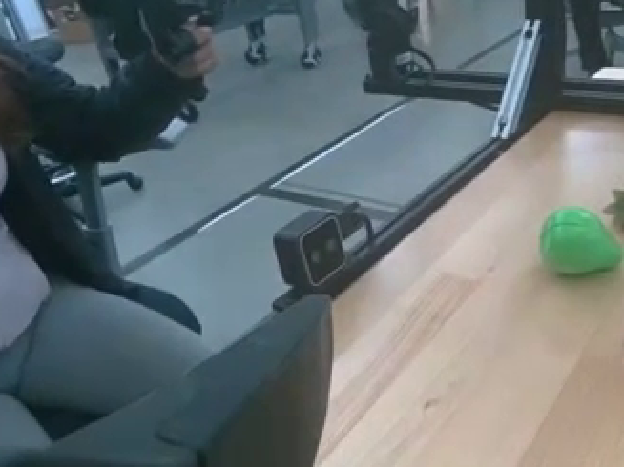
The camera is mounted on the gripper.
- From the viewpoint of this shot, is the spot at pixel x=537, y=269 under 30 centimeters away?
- no
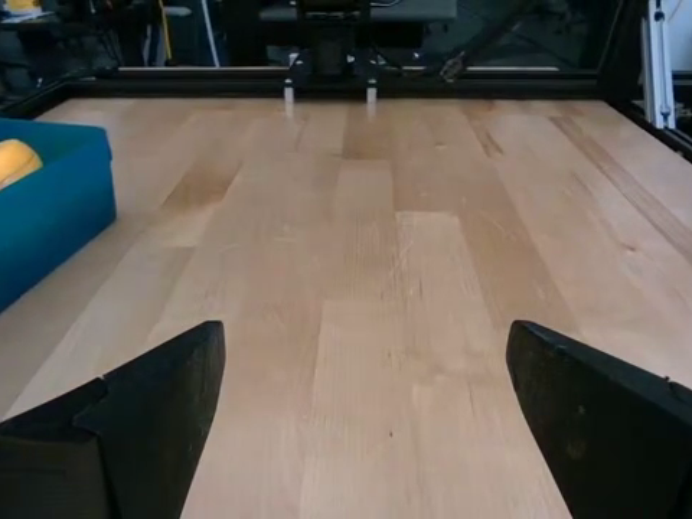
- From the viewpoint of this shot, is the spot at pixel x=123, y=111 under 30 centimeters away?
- no
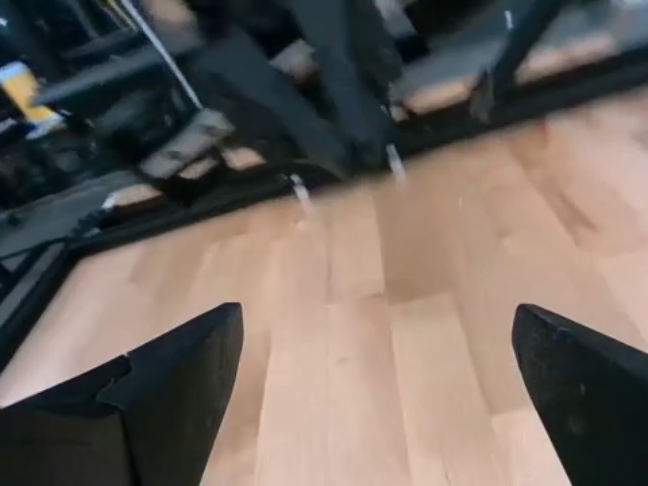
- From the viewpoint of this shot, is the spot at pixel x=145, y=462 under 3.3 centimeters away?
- no
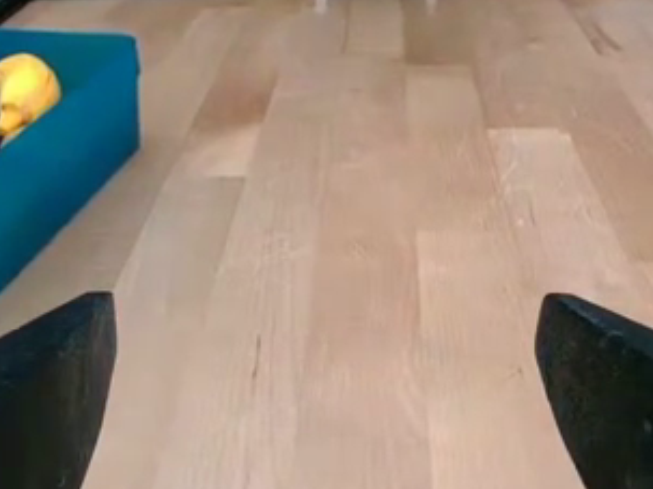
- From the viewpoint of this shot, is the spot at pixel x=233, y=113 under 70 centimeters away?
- yes
